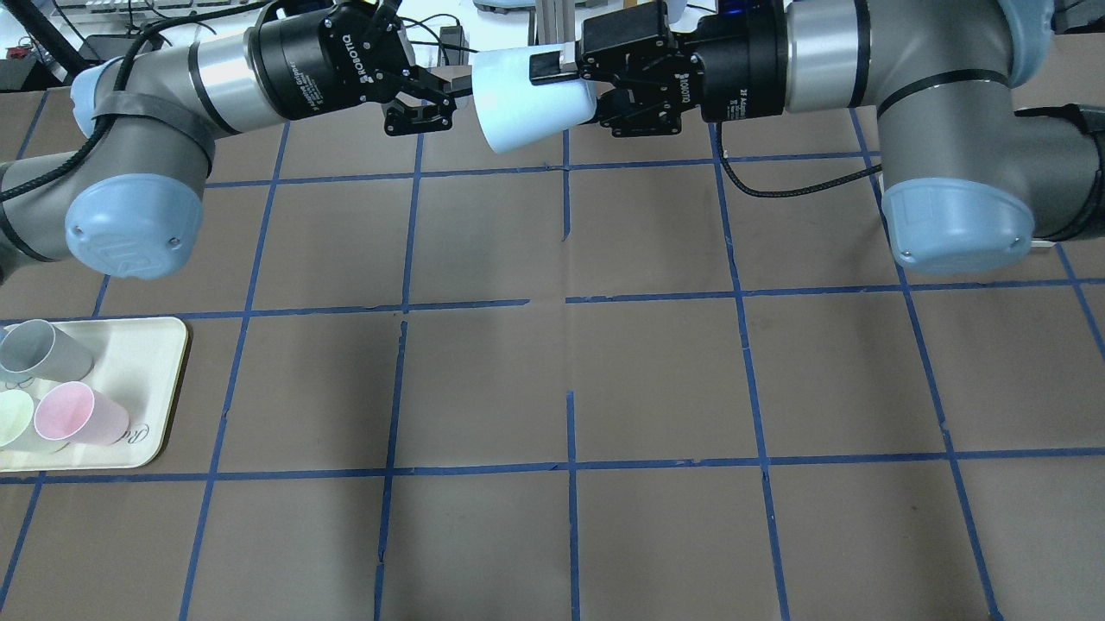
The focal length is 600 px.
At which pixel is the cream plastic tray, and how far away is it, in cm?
(139, 359), 87.8 cm
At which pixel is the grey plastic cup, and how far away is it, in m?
(34, 346), 0.843 m
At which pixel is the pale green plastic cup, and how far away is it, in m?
(16, 408), 0.800 m
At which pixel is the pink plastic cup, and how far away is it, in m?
(67, 410), 0.810 m
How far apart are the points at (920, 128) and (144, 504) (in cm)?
95.3
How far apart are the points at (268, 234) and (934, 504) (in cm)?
101.7
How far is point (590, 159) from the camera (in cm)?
98.5
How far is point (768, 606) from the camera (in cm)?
70.7
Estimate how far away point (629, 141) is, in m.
0.99
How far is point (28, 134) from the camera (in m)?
1.09
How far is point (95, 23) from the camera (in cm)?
130.5
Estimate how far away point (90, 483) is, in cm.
81.0
